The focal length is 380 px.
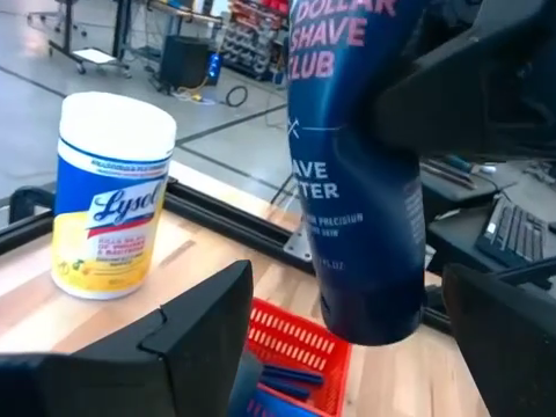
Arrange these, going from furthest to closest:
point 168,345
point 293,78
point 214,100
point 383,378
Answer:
point 214,100 > point 383,378 > point 293,78 > point 168,345

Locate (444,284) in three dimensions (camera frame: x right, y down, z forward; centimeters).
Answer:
(4.8, 2.2, 10.4)

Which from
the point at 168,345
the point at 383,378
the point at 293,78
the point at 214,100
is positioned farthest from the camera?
the point at 214,100

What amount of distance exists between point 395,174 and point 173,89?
4.717 m

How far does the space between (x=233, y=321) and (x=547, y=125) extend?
11.0 centimetres

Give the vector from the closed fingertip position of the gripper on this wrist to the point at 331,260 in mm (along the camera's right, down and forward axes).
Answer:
(-4, -4, 6)

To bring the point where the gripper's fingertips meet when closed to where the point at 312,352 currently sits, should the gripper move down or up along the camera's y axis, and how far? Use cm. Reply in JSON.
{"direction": "down", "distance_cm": 15.2}

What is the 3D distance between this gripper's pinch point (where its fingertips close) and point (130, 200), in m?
0.347

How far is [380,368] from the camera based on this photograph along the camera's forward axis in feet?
1.579

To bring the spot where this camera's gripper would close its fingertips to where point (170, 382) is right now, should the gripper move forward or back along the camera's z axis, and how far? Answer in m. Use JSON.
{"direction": "back", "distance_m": 0.047}

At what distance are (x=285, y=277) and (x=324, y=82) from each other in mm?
534

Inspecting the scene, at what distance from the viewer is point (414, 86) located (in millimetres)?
94

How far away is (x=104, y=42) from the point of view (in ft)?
15.594

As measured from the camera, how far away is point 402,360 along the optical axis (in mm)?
509

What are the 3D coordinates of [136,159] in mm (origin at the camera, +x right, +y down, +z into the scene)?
(-139, -49, 387)

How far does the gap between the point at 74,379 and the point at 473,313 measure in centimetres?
8.1

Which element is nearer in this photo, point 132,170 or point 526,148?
point 526,148

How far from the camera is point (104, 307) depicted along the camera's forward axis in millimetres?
452

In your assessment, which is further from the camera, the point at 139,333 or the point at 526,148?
the point at 526,148

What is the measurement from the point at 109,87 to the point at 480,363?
438.0 cm

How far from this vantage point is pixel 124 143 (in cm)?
37.9

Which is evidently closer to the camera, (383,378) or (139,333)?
(139,333)

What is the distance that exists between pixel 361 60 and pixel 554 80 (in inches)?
2.50

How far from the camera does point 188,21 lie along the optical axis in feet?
14.795

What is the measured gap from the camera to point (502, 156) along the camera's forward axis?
0.108m

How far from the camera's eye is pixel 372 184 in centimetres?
10.1

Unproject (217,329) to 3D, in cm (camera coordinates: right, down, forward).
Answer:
(-1.2, 2.5, 7.9)
